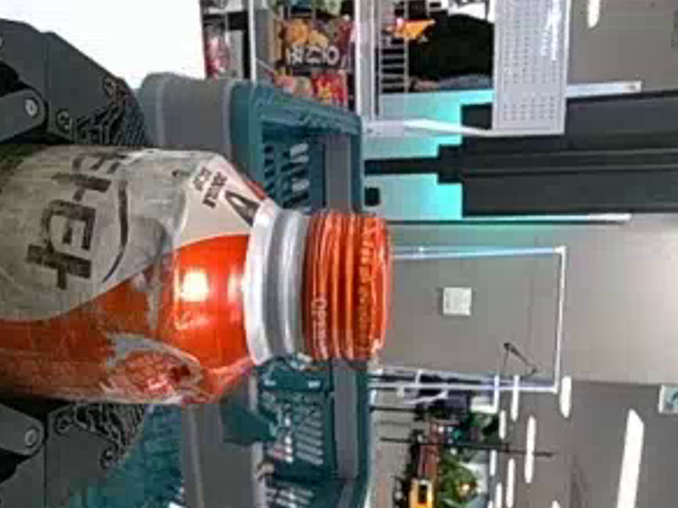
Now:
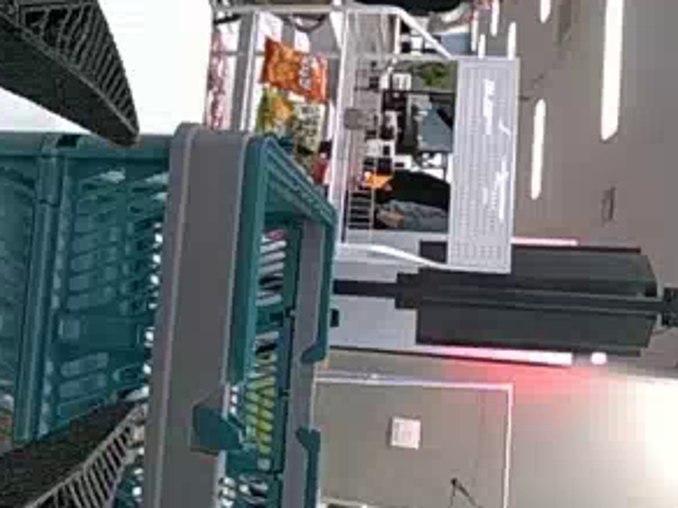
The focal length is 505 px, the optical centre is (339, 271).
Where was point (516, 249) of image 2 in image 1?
[571, 104]
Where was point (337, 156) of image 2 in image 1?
[362, 17]
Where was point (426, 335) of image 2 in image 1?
[473, 208]
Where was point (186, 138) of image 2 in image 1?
[157, 89]
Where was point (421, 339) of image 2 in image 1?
[468, 212]
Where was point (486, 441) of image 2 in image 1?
[539, 304]
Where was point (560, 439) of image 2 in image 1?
[616, 296]
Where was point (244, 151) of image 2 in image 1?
[228, 102]
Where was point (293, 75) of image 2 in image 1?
out of view
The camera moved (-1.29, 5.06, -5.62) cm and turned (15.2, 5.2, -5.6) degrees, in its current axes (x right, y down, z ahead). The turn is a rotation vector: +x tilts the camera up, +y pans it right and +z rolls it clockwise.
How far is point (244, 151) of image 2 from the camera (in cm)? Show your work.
Match in image 1: (228, 102)
Lens distortion: small
Without the rotation = (228, 102) rotated by (-15.2, -5.2, 5.6) degrees = (196, 228)
Parallax in y = 228 - 151 = 77 px
Pixels from centre = 228 - 271 = -43 px
Depth = (focal length · move down - pixels from centre · move ahead) / parallax = (505 · 5.06 - (-43) · (-5.62)) / 77 = (2555.3 - 241.66) / 77 = 2313.64 / 77 = 30.0 cm
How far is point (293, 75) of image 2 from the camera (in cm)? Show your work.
Match in image 1: out of view, so can't triangulate
Depth ≈ 161.8 cm
